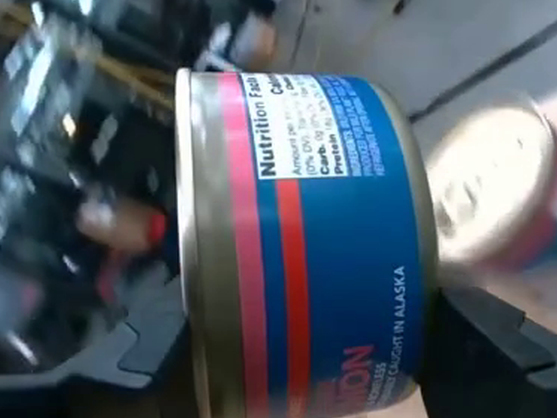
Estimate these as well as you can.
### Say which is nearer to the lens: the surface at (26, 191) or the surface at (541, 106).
surface at (541, 106)

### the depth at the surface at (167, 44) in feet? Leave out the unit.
13.4

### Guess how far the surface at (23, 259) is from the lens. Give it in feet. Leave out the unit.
10.4

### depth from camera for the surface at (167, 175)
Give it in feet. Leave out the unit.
7.7

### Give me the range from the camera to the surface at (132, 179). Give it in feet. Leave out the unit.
7.4

